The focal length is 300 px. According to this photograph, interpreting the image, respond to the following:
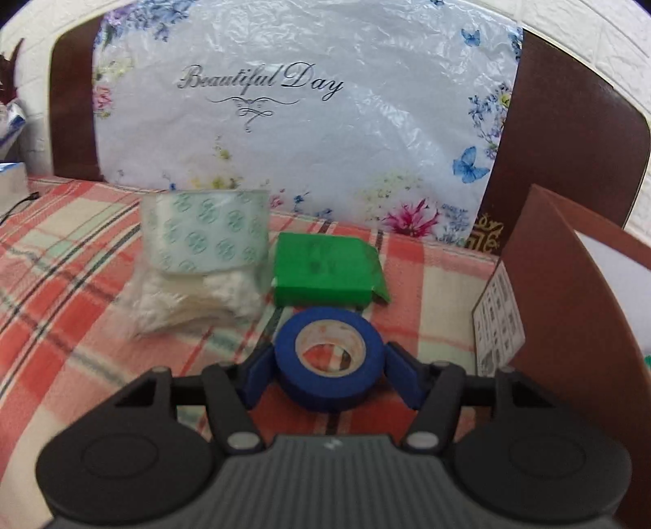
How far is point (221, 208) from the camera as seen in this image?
15.6 centimetres

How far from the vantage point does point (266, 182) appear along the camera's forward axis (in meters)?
0.295

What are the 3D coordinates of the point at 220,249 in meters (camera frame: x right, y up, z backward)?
(-0.062, 0.017, -0.159)

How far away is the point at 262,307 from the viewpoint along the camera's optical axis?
0.173 metres

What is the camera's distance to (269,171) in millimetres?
287

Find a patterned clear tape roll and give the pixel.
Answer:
(208,234)

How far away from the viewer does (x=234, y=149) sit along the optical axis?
278 millimetres

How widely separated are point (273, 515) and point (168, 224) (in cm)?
15.6

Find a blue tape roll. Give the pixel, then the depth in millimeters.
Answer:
(330,358), 141 millimeters

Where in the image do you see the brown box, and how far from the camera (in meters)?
(570,309), 0.090 meters

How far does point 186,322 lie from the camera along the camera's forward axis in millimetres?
159

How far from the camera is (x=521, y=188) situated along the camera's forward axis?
0.249m

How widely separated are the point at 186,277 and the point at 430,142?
0.230 m

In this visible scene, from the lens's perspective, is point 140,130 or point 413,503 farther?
point 140,130

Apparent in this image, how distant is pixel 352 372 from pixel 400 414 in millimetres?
44

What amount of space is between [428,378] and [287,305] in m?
0.104

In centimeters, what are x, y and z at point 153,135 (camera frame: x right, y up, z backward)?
(-20.7, 16.8, -27.7)

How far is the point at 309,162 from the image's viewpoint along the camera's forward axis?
0.275 m

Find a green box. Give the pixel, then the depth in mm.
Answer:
(326,271), 184 mm

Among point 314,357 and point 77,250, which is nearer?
point 314,357

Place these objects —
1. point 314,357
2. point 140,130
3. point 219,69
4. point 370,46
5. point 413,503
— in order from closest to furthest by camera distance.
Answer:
point 413,503
point 314,357
point 370,46
point 219,69
point 140,130
